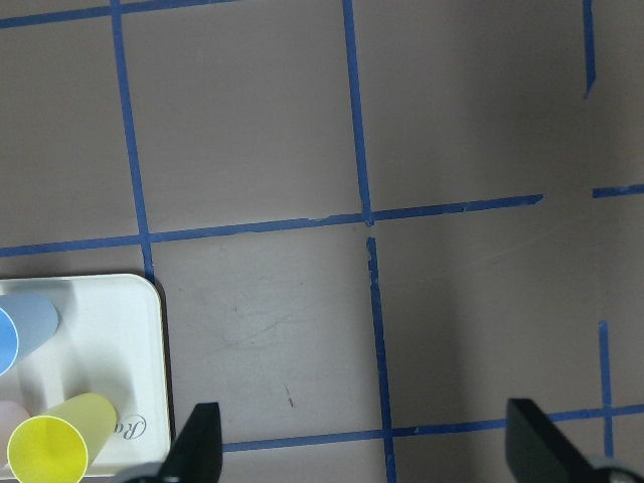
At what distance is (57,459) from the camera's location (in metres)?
0.451

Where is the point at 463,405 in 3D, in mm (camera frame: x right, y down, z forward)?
(152, 177, 511)

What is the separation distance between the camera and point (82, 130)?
0.492 metres

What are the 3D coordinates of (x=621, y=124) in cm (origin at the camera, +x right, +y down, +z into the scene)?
(30.9, -12.4, 48.5)

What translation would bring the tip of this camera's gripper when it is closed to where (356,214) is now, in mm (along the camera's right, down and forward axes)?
(22, -88, 336)

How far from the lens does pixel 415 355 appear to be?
507 mm

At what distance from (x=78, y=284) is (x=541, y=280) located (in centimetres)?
49.8

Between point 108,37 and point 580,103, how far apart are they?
1.624 ft

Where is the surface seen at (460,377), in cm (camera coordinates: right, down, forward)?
(14.8, 14.7, 50.9)

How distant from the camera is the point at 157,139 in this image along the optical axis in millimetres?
492

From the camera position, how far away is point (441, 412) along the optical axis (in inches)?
20.15

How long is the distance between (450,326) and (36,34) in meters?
0.535

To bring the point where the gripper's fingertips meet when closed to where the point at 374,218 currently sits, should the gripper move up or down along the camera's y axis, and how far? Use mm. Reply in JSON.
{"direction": "up", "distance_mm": 84}

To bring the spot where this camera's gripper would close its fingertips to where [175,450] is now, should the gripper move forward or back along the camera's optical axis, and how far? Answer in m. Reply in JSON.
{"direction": "back", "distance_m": 0.043}

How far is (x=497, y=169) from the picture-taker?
490mm

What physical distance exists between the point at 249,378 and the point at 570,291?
0.359 meters

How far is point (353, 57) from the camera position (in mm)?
483

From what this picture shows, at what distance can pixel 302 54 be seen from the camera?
0.483 meters

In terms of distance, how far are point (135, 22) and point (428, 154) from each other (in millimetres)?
334

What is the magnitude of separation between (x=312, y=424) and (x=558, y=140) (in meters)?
0.402

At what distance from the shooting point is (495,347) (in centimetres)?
50.5

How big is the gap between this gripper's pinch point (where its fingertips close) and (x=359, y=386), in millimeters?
365
